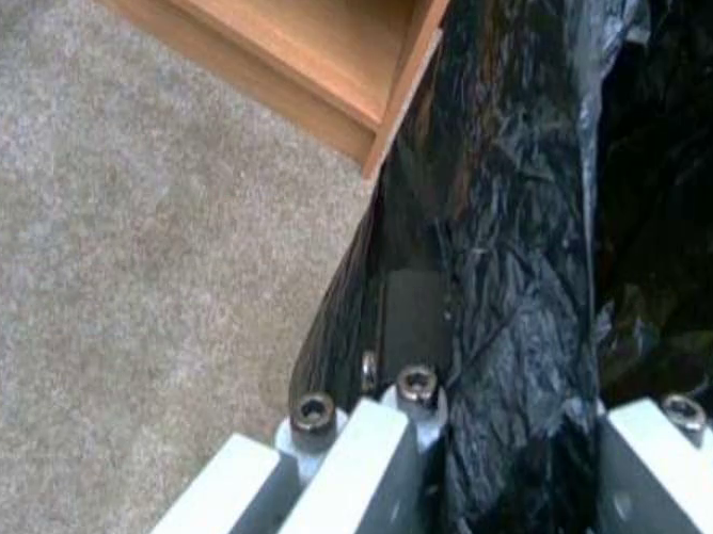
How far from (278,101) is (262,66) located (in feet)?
0.116

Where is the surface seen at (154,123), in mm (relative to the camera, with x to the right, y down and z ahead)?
(-206, -112, 560)

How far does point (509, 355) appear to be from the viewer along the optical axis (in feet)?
0.282

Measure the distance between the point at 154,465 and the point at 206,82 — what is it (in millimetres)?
328

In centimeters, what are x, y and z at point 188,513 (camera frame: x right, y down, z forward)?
(-2.3, 2.6, 7.5)

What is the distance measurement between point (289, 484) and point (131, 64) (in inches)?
22.65

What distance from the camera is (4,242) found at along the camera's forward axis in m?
0.456

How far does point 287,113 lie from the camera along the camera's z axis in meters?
0.624

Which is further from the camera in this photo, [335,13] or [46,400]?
[335,13]

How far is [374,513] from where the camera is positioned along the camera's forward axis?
0.245 ft

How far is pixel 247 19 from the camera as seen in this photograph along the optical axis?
580 mm

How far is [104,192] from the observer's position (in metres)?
0.506

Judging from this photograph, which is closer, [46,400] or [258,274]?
[46,400]

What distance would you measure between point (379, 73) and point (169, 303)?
12.13 inches

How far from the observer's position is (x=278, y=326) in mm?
513

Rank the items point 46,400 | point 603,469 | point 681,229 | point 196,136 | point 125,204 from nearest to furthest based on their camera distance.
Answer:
point 603,469 < point 681,229 < point 46,400 < point 125,204 < point 196,136

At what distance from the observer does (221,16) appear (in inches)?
22.30

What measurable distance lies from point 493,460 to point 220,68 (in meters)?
0.588

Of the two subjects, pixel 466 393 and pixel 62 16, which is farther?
pixel 62 16

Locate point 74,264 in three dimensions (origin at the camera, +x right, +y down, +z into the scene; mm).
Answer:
(-237, -2, 469)

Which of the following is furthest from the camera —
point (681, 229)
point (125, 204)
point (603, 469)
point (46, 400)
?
point (125, 204)

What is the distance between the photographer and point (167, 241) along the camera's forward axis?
50.8 centimetres

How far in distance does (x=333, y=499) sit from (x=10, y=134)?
533 millimetres
